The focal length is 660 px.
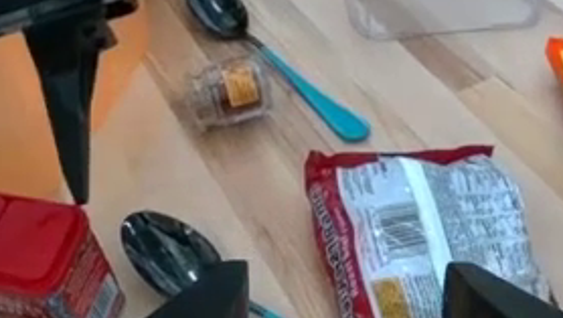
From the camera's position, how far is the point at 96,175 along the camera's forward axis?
42.6cm

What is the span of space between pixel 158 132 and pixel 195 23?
0.387ft

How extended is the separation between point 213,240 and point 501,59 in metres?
0.25

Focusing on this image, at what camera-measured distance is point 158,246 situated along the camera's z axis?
13.91 inches

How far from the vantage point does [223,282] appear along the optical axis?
0.311ft

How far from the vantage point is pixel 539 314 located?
83mm

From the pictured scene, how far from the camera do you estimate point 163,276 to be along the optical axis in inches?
13.74

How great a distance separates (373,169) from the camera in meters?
0.37

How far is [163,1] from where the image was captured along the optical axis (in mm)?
547

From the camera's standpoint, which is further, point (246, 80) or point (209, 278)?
point (246, 80)

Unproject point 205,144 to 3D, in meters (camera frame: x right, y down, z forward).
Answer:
(-0.050, -0.009, 0.439)

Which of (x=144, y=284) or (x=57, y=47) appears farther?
(x=144, y=284)

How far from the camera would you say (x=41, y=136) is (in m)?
0.40

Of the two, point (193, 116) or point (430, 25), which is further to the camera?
point (430, 25)

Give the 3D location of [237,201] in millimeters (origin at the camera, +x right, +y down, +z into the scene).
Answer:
(-27, 26, 407)

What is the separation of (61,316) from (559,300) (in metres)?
0.26

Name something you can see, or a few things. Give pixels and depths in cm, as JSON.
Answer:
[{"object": "ramen packets", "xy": [418, 254], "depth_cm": 32.8}]

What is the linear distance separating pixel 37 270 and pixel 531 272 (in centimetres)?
23.4
